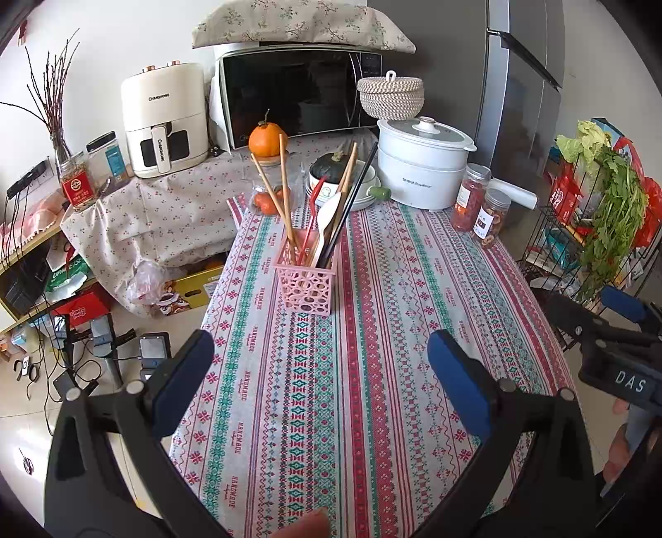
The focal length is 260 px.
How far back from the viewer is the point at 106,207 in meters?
0.472

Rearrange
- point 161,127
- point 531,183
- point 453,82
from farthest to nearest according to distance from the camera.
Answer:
point 531,183 > point 453,82 > point 161,127

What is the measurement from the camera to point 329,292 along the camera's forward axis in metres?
0.321

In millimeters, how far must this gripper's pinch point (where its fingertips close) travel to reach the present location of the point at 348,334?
221

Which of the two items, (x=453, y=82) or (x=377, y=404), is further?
(x=453, y=82)

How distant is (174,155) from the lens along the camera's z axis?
525mm

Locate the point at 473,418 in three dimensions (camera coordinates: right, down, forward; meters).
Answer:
(0.052, 0.053, 0.061)

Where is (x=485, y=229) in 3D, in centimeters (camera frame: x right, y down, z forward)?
(33.5, -6.2, 43.4)

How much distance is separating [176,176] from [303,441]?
2.082 feet

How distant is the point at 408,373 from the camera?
288 mm

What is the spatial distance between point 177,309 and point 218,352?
501 mm

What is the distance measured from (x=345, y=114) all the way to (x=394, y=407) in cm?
69.8

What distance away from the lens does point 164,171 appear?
19.23 inches

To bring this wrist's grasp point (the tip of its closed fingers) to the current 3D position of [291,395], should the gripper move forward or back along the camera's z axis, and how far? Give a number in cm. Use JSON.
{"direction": "forward", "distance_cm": 14.3}

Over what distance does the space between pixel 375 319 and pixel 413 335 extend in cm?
6.1

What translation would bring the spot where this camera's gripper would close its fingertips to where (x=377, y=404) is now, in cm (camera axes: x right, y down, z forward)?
(6.9, 13.6, 13.1)

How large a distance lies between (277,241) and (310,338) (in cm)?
21.4

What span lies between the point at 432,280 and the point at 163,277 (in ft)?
2.073

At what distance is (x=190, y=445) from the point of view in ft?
0.698

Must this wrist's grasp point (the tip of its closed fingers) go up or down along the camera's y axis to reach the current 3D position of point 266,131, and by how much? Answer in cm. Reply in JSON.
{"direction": "up", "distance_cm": 28.6}

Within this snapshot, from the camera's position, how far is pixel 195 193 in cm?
59.5

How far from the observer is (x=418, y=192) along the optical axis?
1.686ft

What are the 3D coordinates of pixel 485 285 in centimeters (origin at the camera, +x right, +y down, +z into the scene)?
(29.8, 4.6, 38.7)

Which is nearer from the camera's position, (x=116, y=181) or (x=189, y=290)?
(x=116, y=181)

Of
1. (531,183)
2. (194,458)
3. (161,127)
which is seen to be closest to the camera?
(194,458)

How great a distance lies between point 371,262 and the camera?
438mm

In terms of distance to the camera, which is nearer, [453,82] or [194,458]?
[194,458]
